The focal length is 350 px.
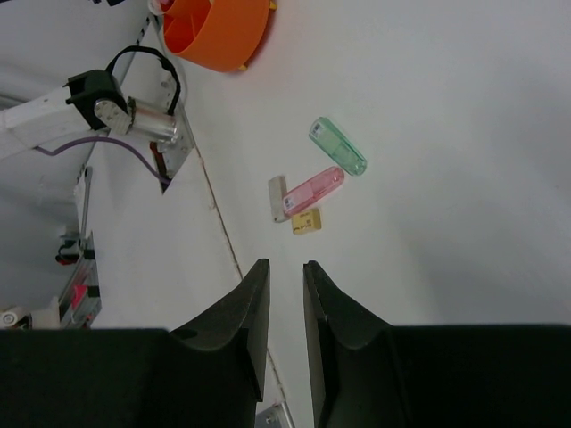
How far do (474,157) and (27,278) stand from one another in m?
1.725

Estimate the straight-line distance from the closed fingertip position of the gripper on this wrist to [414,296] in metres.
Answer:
0.196

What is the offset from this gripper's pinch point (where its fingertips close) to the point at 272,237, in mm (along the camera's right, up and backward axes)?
(-22, -3, -292)

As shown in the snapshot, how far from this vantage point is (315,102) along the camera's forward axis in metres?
0.408

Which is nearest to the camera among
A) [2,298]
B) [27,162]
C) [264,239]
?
[264,239]

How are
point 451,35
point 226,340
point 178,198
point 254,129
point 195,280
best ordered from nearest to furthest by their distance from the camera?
point 226,340
point 451,35
point 254,129
point 195,280
point 178,198

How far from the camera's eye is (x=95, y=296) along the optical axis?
2.815ft

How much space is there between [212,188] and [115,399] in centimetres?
53.1

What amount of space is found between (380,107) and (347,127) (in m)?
0.042

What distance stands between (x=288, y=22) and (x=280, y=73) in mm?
67

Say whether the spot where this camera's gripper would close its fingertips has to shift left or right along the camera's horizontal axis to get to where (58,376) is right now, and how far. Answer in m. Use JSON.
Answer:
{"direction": "left", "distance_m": 0.018}

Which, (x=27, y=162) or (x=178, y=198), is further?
(x=27, y=162)

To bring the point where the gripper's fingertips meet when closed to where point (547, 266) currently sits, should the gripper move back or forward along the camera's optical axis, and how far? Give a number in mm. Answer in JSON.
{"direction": "forward", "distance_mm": 90}

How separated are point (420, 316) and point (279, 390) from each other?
7.96 inches

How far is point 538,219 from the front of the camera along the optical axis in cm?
24.5

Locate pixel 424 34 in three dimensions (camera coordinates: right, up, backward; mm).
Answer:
(121, 169, -319)

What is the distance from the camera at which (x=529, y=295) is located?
0.805ft

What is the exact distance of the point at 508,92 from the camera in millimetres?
266

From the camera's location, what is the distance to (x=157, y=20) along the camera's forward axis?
31.32 inches

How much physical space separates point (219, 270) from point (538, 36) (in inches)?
17.24

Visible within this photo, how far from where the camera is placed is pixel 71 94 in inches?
21.00

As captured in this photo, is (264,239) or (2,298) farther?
(2,298)

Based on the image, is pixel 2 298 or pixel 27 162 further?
pixel 2 298

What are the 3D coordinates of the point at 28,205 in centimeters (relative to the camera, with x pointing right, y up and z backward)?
(-86.8, 4.2, -114.6)

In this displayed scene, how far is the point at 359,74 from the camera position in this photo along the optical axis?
368 mm

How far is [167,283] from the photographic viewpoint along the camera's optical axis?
2.033ft

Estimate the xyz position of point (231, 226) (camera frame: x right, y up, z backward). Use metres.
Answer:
(-0.087, -0.012, -0.504)
